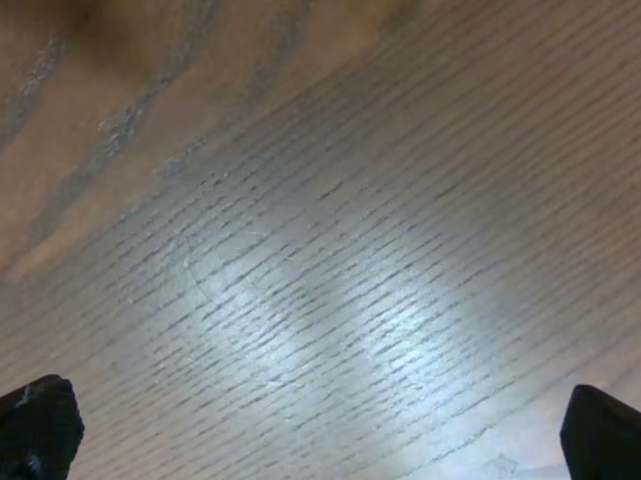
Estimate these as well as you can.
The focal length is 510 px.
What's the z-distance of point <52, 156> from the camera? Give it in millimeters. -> ~149 mm
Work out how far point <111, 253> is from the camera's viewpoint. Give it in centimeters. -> ~16.5 cm
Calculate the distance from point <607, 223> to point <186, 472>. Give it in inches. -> ~7.6 in
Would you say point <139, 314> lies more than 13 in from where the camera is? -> no
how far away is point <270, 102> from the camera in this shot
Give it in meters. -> ~0.148 m
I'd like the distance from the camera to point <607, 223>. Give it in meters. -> ~0.179 m
